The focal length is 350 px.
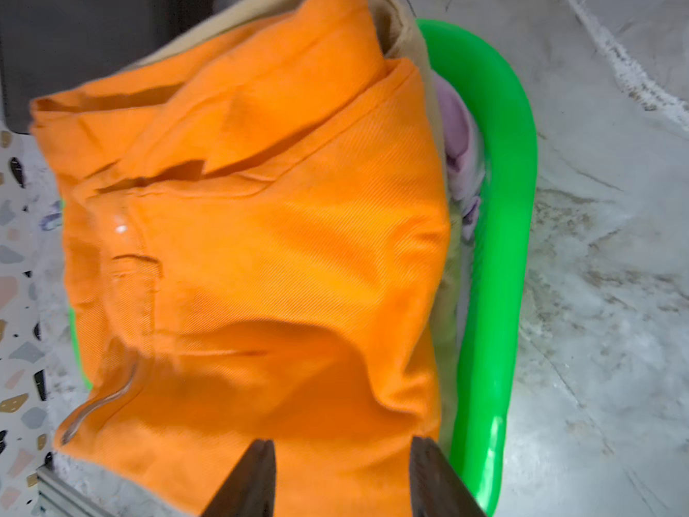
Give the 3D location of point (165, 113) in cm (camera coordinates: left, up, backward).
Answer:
(8.9, 6.7, -17.3)

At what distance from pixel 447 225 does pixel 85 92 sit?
0.243 meters

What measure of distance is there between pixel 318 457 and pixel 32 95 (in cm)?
47.0

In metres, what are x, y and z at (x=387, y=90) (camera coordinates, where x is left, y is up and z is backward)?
(-0.016, 0.058, -0.128)

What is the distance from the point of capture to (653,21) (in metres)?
0.195

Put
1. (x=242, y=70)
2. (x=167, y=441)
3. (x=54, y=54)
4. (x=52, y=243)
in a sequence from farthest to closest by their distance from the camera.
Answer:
(x=52, y=243) > (x=54, y=54) > (x=167, y=441) > (x=242, y=70)

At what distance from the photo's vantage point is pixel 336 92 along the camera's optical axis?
134 millimetres

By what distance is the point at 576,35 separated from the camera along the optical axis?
211mm

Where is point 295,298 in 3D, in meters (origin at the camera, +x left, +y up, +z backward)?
(0.026, -0.020, -0.184)

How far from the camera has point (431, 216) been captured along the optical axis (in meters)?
0.144

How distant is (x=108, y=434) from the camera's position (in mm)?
214

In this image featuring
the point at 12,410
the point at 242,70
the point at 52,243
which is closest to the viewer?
the point at 242,70

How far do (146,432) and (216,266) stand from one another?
0.324 feet

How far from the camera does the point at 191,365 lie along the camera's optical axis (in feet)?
0.718

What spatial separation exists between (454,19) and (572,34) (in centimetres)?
7.5

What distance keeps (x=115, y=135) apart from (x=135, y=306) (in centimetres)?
10.4

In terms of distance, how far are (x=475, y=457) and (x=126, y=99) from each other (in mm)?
267

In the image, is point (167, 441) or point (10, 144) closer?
point (167, 441)

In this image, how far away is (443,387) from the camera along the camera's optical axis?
17.8 cm

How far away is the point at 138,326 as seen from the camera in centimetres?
24.3

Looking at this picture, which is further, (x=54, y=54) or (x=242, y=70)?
(x=54, y=54)

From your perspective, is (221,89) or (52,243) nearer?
(221,89)

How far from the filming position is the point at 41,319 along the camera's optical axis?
567mm
